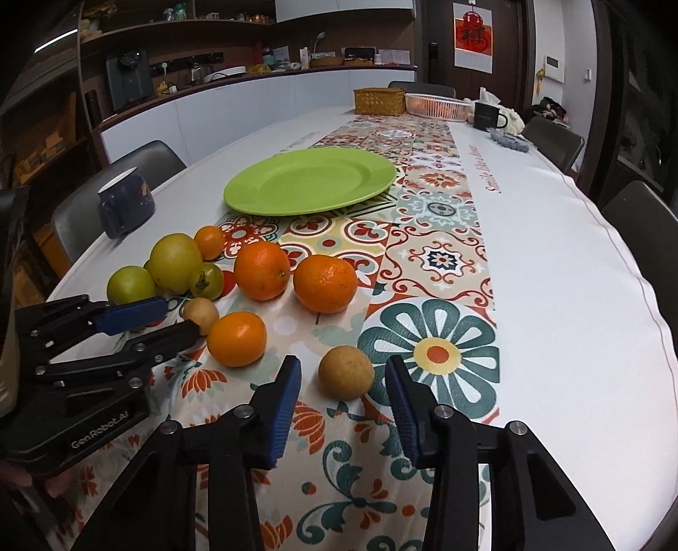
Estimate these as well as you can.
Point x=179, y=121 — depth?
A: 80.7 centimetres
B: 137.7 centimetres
A

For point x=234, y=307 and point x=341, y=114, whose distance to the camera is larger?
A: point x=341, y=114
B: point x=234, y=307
A

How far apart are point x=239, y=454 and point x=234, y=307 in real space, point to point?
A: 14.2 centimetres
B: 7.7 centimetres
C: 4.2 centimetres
A

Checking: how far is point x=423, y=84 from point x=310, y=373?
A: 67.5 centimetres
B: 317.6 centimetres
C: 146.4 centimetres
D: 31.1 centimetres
C

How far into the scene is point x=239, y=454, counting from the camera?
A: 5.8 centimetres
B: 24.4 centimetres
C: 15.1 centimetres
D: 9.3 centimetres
A

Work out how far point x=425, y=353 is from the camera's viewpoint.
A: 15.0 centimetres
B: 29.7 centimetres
A

